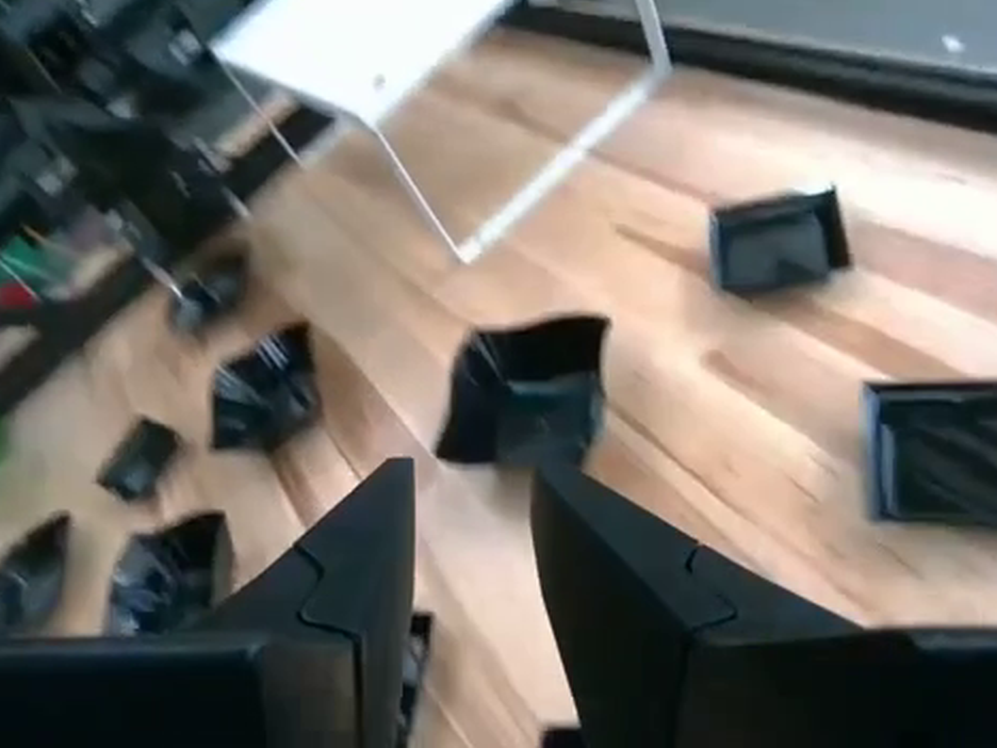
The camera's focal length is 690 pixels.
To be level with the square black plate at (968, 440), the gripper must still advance 14 cm.
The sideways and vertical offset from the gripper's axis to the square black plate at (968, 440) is 20 cm right and 6 cm down.
